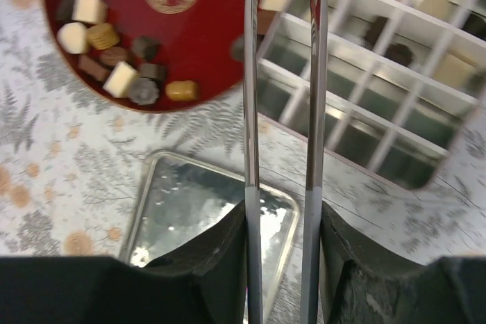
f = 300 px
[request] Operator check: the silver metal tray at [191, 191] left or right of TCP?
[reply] left
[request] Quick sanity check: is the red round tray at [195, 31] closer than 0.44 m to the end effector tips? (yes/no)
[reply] Yes
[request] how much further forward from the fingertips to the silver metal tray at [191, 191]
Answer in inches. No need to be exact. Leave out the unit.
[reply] 5
